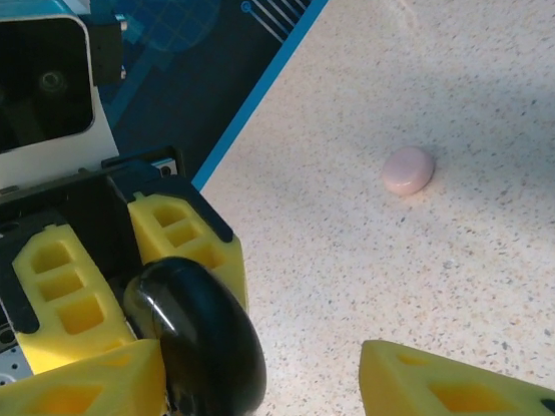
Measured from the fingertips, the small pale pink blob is 309 mm away.
